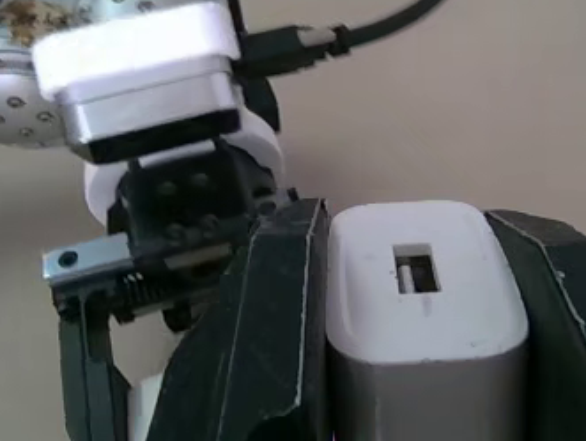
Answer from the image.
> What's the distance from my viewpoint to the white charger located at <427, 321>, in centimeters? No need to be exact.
The camera is 8 centimeters from the white charger located at <427, 321>.
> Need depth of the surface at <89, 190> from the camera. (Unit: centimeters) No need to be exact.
24 centimeters.
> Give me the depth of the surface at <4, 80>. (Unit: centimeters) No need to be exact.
About 26 centimeters.
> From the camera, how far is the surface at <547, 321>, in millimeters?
Estimated at 70 millimeters.
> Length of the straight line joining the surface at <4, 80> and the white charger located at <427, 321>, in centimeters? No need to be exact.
Roughly 23 centimeters in a straight line.
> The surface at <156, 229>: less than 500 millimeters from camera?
yes
